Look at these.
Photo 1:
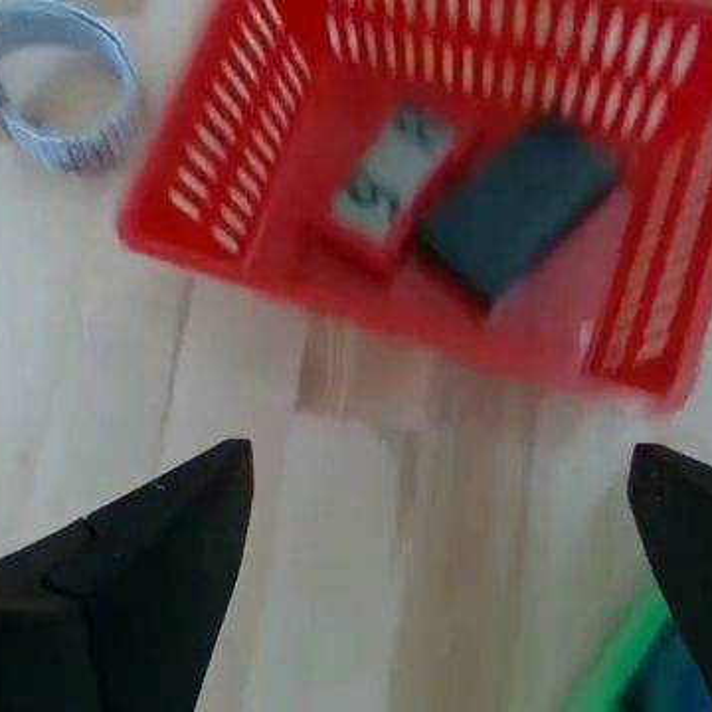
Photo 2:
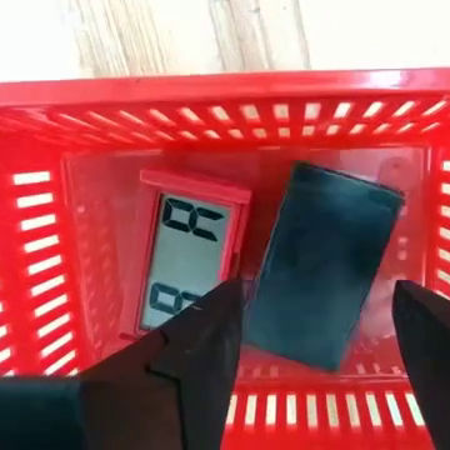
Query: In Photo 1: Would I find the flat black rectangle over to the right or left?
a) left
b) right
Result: b) right
